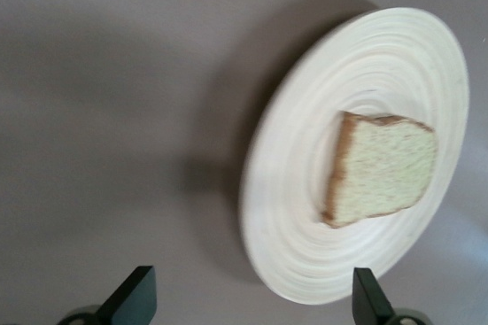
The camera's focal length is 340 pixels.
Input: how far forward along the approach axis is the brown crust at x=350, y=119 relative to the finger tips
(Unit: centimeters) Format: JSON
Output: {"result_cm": 16.7}
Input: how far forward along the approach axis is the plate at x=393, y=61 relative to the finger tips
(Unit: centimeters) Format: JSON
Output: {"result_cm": 17.7}
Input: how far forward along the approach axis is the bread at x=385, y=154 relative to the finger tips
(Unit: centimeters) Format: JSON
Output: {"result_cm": 19.9}
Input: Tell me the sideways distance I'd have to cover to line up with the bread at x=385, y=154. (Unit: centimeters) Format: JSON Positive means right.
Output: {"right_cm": 12.5}
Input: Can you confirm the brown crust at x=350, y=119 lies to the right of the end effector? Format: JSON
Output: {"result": true}
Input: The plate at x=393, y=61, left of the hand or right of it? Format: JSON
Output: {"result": "right"}
